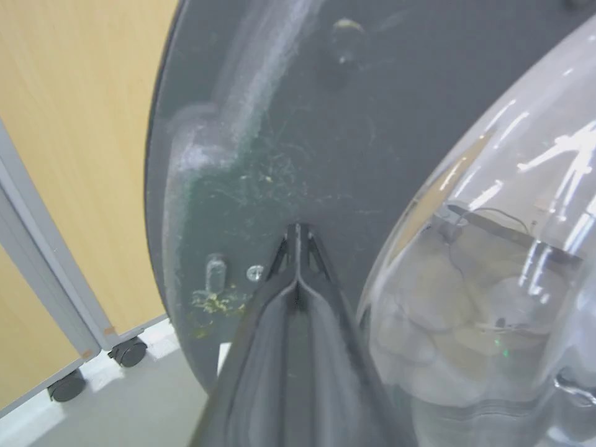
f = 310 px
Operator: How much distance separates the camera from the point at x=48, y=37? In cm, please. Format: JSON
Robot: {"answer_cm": 25.6}
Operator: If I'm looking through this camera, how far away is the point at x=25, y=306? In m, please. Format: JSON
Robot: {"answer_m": 0.374}
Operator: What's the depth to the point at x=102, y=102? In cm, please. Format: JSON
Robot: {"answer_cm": 31.8}
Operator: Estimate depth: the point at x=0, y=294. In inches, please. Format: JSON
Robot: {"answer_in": 13.7}
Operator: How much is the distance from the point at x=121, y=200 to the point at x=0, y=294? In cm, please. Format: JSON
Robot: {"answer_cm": 17.5}
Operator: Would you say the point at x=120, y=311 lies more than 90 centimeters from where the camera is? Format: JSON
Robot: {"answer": false}
